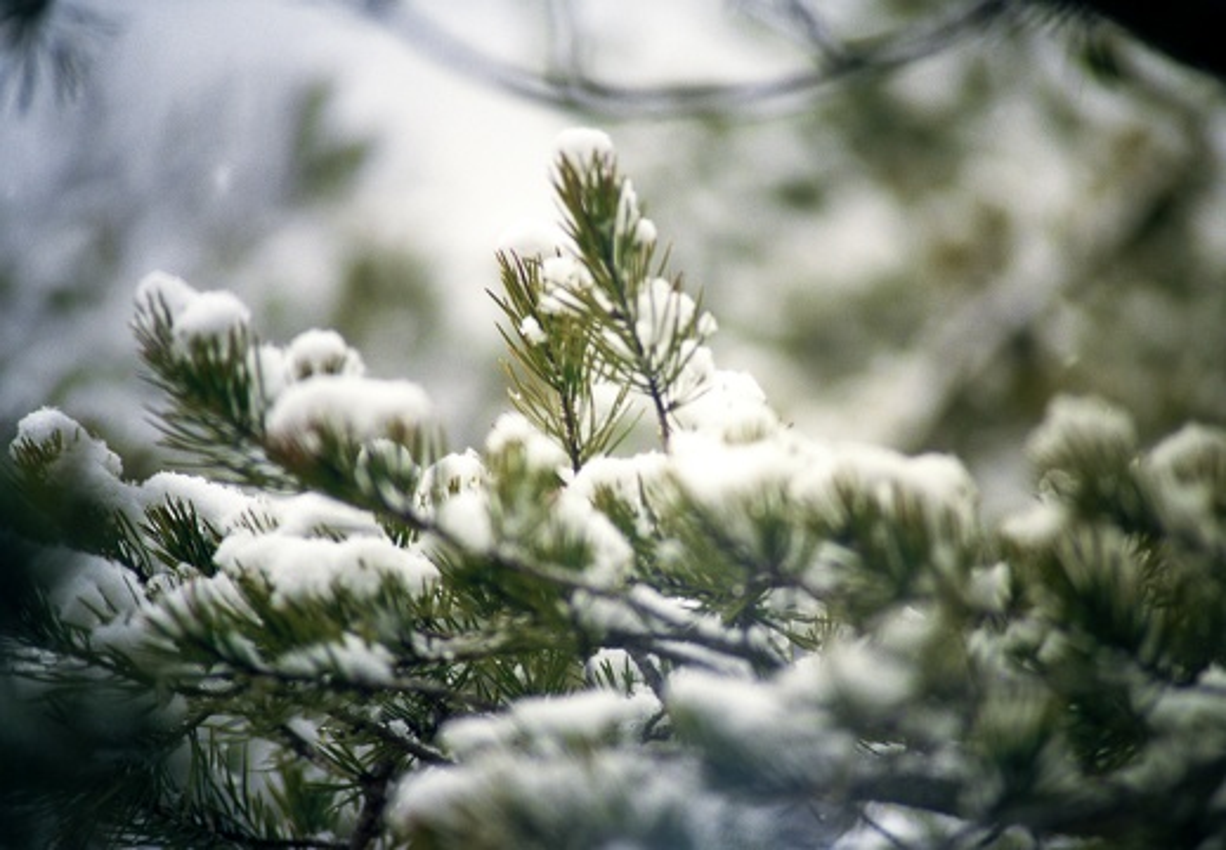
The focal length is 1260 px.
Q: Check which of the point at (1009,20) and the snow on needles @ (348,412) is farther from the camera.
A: The point at (1009,20).
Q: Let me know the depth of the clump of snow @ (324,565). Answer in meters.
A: About 0.619 m.
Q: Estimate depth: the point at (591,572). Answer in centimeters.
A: About 58.2 cm.
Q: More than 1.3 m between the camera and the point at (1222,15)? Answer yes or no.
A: No.
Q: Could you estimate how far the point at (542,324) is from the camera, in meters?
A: About 0.733 m.
